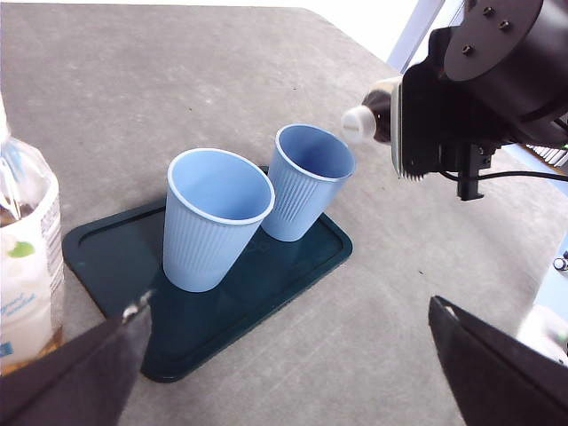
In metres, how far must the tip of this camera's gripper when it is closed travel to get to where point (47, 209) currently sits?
0.129

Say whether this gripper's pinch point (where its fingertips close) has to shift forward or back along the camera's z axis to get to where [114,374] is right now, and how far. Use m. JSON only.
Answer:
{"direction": "back", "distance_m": 0.021}

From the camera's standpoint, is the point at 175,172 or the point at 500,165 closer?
the point at 175,172

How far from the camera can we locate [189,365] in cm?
32.0

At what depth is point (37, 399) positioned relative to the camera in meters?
0.076

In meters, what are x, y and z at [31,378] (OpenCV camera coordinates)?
(-0.052, 0.033, 0.080)

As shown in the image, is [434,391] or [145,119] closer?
[434,391]

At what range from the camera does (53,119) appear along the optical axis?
0.461m

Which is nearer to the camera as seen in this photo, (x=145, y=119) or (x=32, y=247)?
(x=32, y=247)

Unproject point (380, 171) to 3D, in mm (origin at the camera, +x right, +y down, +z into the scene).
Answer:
(142, -66, 639)

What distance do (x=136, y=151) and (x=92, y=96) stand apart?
111mm

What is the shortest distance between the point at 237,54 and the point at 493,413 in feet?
2.467

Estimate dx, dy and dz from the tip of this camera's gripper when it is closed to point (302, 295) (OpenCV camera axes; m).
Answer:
(0.011, 0.055, 0.290)

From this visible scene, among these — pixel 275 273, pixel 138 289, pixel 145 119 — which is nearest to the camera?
pixel 138 289

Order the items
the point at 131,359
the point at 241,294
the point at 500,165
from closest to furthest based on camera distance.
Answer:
1. the point at 131,359
2. the point at 241,294
3. the point at 500,165

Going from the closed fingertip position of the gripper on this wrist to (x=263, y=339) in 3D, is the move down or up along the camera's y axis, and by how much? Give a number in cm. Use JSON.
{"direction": "down", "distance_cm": 8.4}

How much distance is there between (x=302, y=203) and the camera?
402mm

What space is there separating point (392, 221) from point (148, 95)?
0.380 meters

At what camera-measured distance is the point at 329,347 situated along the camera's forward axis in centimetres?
38.3

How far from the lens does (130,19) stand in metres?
0.690

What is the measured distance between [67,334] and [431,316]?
0.952 ft

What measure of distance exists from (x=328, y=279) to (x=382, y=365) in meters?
0.102

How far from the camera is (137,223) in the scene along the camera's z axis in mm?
400

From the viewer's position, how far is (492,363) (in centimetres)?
8.8

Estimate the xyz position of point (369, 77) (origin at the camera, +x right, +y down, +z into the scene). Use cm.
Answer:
(17.7, -30.5, 90.6)

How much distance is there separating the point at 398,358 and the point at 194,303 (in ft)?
0.681

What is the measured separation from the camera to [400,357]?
0.405m
